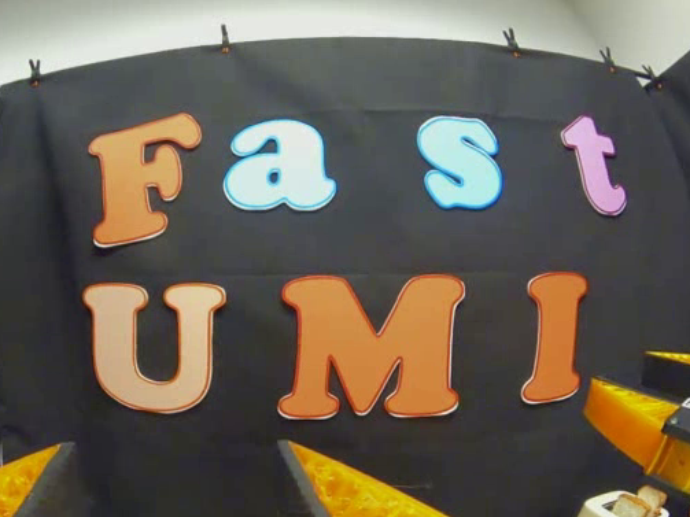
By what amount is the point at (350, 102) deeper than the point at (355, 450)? 0.126 m
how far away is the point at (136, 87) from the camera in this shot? 0.957 m
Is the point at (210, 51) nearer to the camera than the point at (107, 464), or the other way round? the point at (107, 464)
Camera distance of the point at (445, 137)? 0.899 m
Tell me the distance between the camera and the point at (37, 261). 0.886 m
